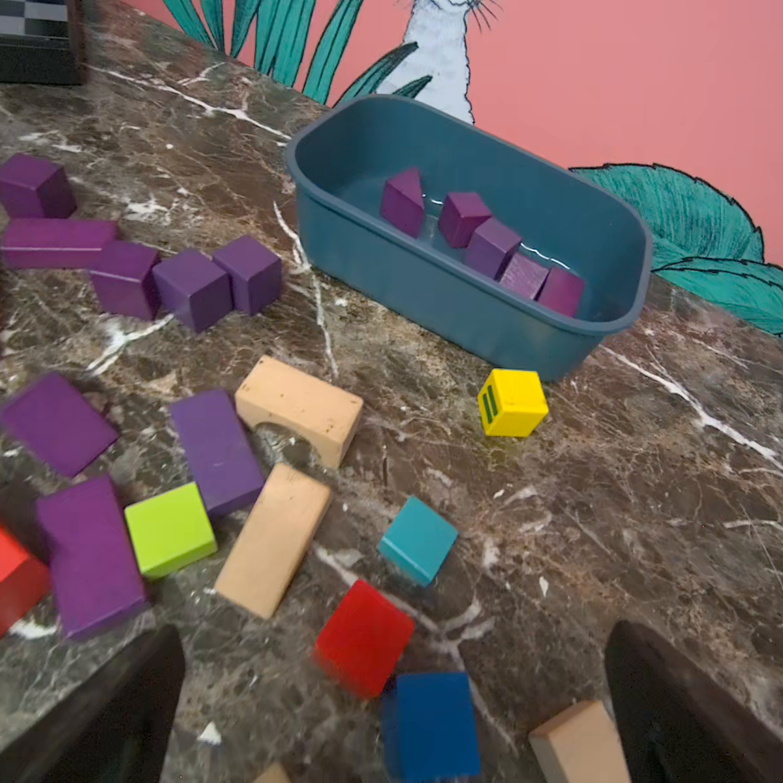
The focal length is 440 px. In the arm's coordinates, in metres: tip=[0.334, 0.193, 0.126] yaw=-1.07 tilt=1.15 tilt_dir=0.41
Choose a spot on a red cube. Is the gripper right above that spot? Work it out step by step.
Red cube: pixel (368, 631)
Where the gripper would land: (331, 714)
Error right in the picture ≈ 0.009 m
Error up in the picture ≈ 0.023 m
Picture right, in the arm's axes = (cos(yaw), sin(yaw)) = (cos(-1.07), sin(-1.07)) = (0.480, -0.877)
Picture up, in the arm's axes = (-sin(yaw), cos(yaw)) = (0.877, 0.480)
Move = error right × picture right + error up × picture up = 0.009 × (0.480, -0.877) + 0.023 × (0.877, 0.480) = (0.024, 0.003) m
Goal = tip + move = (0.334, 0.193) + (0.024, 0.003) = (0.358, 0.196) m
Length of the move = √(0.024² + 0.003²) = 0.024 m
Lined up (within 0.02 m)? 0.024 ≥ 0.02, so no
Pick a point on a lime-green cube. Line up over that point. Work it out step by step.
Lime-green cube: pixel (168, 523)
Where the gripper would land: (331, 714)
Error right in the picture ≈ -0.079 m
Error up in the picture ≈ 0.062 m
Picture right, in the arm's axes = (cos(yaw), sin(yaw)) = (cos(-1.07), sin(-1.07)) = (0.480, -0.877)
Picture up, in the arm's axes = (-sin(yaw), cos(yaw)) = (0.877, 0.480)
Move = error right × picture right + error up × picture up = -0.079 × (0.480, -0.877) + 0.062 × (0.877, 0.480) = (0.016, 0.099) m
Goal = tip + move = (0.334, 0.193) + (0.016, 0.099) = (0.350, 0.292) m
Length of the move = √(0.016² + 0.099²) = 0.100 m
Already lined up (within 0.02 m)? 0.100 ≥ 0.02, so no
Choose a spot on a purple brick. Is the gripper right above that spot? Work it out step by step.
Purple brick: pixel (94, 575)
Where the gripper would land: (331, 714)
Error right in the picture ≈ -0.101 m
Error up in the picture ≈ 0.039 m
Picture right, in the arm's axes = (cos(yaw), sin(yaw)) = (cos(-1.07), sin(-1.07)) = (0.480, -0.877)
Picture up, in the arm's axes = (-sin(yaw), cos(yaw)) = (0.877, 0.480)
Move = error right × picture right + error up × picture up = -0.101 × (0.480, -0.877) + 0.039 × (0.877, 0.480) = (-0.014, 0.107) m
Goal = tip + move = (0.334, 0.193) + (-0.014, 0.107) = (0.320, 0.300) m
Length of the move = √((-0.014)² + 0.107²) = 0.108 m
Lined up (within 0.02 m)? 0.108 ≥ 0.02, so no
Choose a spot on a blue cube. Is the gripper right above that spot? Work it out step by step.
Blue cube: pixel (416, 542)
Where the gripper would land: (331, 714)
Error right in the picture ≈ 0.034 m
Error up in the picture ≈ 0.065 m
Picture right, in the arm's axes = (cos(yaw), sin(yaw)) = (cos(-1.07), sin(-1.07)) = (0.480, -0.877)
Picture up, in the arm's axes = (-sin(yaw), cos(yaw)) = (0.877, 0.480)
Move = error right × picture right + error up × picture up = 0.034 × (0.480, -0.877) + 0.065 × (0.877, 0.480) = (0.073, 0.001) m
Goal = tip + move = (0.334, 0.193) + (0.073, 0.001) = (0.407, 0.194) m
Length of the move = √(0.073² + 0.001²) = 0.073 m
Lined up (within 0.02 m)? 0.073 ≥ 0.02, so no
